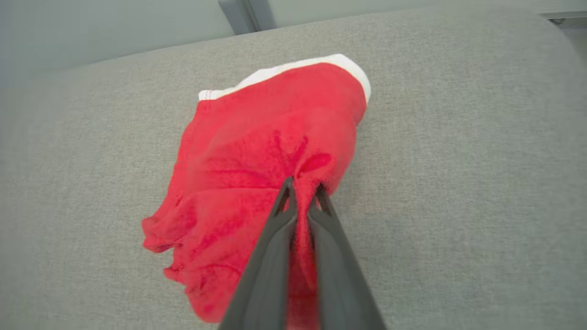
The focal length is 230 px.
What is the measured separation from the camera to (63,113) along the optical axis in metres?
0.258

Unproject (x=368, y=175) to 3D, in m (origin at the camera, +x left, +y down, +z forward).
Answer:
(-0.058, 0.009, 0.174)

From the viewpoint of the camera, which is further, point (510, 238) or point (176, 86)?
point (176, 86)

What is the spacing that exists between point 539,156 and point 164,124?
315 millimetres

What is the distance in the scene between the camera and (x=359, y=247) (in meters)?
0.164

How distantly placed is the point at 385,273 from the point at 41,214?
33.9 cm

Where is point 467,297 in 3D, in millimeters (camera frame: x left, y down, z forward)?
(-119, 92, 149)

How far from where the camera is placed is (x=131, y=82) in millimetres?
250

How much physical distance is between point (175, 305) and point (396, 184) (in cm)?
20.0

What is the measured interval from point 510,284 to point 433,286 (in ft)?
0.170

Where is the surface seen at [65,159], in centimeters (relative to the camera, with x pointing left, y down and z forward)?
(24.7, -0.4, 23.5)

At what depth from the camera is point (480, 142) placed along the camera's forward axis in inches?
6.56

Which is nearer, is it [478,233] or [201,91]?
[478,233]

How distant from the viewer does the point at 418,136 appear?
0.572ft

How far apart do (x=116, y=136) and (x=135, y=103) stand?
4.0 cm

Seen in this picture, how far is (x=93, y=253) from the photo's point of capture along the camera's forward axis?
203 mm

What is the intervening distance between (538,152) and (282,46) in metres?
0.232

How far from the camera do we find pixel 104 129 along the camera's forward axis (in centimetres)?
23.5

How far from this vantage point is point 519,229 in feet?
0.500

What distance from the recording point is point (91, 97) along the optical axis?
0.255 meters

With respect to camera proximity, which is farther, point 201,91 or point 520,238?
point 201,91
